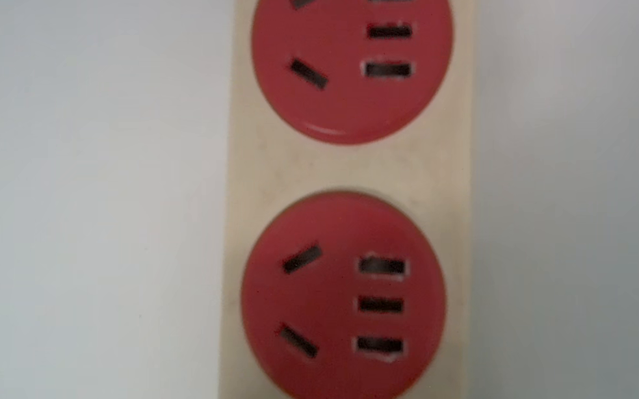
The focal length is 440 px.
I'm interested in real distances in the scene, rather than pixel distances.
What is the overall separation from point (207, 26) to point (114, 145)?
0.040 metres

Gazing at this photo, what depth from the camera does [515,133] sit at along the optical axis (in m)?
0.101

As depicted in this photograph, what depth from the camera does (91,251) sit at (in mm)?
124

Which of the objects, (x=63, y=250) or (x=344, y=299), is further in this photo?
(x=63, y=250)

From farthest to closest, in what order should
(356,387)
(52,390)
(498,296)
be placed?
1. (52,390)
2. (498,296)
3. (356,387)

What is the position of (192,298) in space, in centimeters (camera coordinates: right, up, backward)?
(-3.3, -2.5, -11.7)

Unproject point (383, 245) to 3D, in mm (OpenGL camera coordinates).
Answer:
(11, -7, -74)

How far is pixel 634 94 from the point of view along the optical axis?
0.313ft

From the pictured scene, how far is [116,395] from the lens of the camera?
12.0 cm

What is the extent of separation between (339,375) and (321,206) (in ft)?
0.089

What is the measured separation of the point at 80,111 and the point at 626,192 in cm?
14.1

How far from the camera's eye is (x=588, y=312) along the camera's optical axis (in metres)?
0.095

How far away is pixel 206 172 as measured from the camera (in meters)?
0.118

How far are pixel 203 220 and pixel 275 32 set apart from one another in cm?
5.5

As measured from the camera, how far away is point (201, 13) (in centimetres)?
12.0

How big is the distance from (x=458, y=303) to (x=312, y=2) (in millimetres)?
56

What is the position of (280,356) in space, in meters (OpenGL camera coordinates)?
(-0.007, -0.025, -0.076)

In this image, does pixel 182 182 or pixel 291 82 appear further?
pixel 182 182

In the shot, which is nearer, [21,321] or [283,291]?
[283,291]

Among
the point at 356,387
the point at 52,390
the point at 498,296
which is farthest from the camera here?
the point at 52,390

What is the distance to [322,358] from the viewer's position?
0.244ft

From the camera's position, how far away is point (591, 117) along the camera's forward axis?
0.319 feet

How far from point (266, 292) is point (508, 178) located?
62 mm
